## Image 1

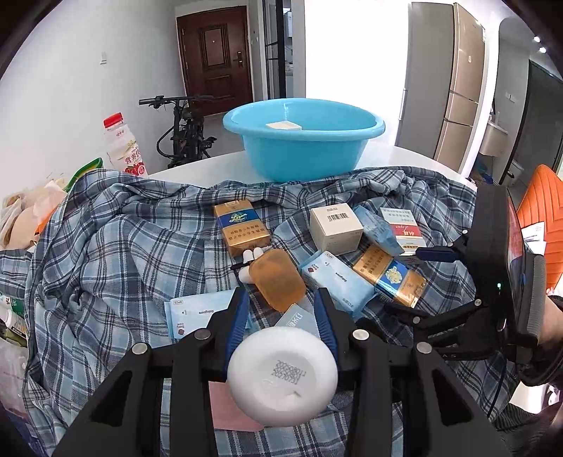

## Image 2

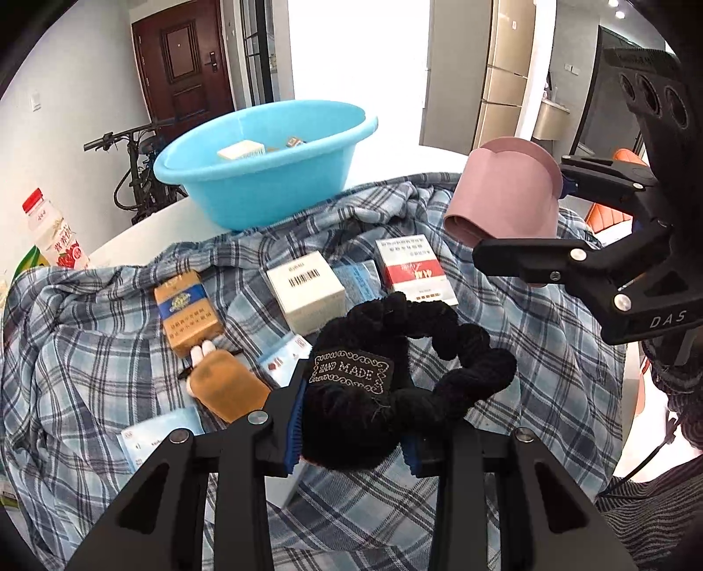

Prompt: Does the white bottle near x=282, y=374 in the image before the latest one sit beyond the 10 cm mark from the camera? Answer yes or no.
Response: No

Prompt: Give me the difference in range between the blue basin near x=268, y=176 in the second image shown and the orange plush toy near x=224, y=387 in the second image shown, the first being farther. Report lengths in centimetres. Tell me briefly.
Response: Around 6.5 cm deeper.

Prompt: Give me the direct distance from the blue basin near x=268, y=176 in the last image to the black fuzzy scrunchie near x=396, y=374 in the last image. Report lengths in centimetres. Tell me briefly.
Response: About 22.3 cm.

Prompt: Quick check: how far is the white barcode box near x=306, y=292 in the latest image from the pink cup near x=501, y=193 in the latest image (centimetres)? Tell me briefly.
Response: About 15.6 cm apart.

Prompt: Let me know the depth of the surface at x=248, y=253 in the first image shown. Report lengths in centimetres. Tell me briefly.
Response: About 25.3 cm from the camera.

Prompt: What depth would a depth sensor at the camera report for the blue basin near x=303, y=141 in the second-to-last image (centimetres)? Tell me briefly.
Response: It's about 26.3 cm away.

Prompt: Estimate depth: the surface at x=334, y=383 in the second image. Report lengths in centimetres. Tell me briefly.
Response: 8.7 cm.

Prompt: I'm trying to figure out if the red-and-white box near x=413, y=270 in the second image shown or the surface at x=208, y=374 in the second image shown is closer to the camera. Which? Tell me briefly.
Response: The surface at x=208, y=374 in the second image shown is closer to the camera.

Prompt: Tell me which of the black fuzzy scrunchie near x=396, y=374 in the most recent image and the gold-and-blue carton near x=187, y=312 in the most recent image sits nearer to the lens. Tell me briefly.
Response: The black fuzzy scrunchie, by the look of it.

